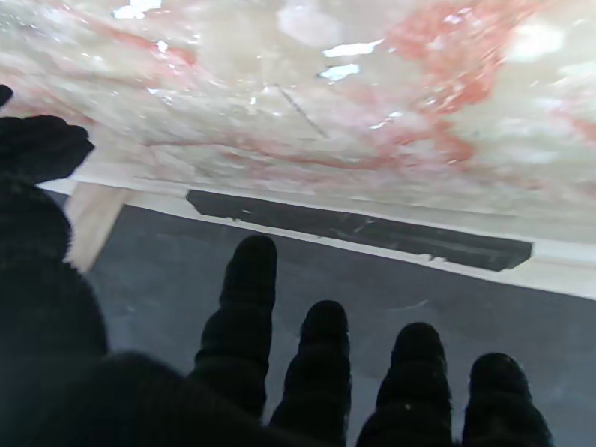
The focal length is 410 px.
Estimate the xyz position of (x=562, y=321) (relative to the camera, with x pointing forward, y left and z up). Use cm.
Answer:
(47.5, -30.3, -11.3)

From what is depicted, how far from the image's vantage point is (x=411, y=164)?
0.408 m

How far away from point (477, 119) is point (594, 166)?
0.371ft

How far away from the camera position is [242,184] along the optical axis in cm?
61.0

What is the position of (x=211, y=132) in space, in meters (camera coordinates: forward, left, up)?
(0.435, 0.093, 0.097)

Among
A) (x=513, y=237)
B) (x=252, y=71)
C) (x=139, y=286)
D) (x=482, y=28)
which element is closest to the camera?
(x=482, y=28)

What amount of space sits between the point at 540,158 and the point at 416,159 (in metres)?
0.100

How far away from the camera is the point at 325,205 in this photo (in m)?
0.611

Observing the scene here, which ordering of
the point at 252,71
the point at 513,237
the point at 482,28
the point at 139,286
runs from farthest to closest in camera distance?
the point at 139,286, the point at 513,237, the point at 252,71, the point at 482,28

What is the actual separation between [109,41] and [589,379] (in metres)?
0.565

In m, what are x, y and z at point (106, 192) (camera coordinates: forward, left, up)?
(0.833, 0.397, 0.065)

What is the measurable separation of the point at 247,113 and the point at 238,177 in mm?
212

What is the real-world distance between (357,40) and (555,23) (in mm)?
102

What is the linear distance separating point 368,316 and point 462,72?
0.376 m

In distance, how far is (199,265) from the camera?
697mm

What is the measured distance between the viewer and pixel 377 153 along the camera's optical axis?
39.9 centimetres

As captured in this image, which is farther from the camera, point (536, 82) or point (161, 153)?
point (161, 153)

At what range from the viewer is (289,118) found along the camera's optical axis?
368 millimetres

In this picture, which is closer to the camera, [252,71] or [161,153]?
[252,71]

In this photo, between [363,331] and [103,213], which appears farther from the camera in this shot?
[103,213]

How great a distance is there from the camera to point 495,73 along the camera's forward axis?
254 mm

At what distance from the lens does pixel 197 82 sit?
1.114 ft

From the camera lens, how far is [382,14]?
231mm
